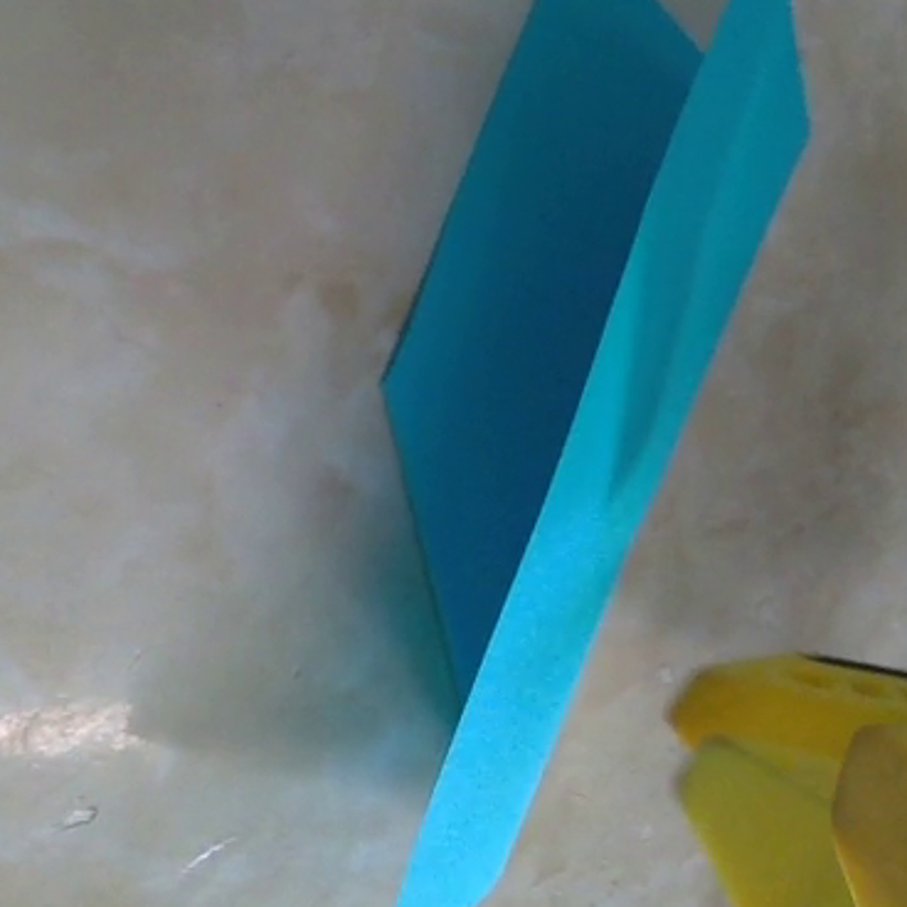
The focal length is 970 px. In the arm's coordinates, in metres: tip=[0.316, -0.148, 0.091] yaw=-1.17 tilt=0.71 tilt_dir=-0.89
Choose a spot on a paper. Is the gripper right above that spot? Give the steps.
Paper: at (560, 309)
Going straight down, the gripper lands at: (38, 527)
Gap right in the picture ≈ 0.116 m
Gap up in the picture ≈ 0.023 m
Picture right, in the arm's axes = (cos(yaw), sin(yaw)) = (cos(-1.17), sin(-1.17)) = (0.390, -0.921)
Picture up, in the arm's axes = (-sin(yaw), cos(yaw)) = (0.921, 0.390)
Move = gap right × picture right + gap up × picture up = 0.116 × (0.390, -0.921) + 0.023 × (0.921, 0.390) = (0.066, -0.098) m
Goal = tip + move = (0.316, -0.148) + (0.066, -0.098) = (0.382, -0.246) m
Distance to move = √(0.066² + (-0.098)²) = 0.118 m
Lined up (within 0.02 m)? 0.118 ≥ 0.02, so no
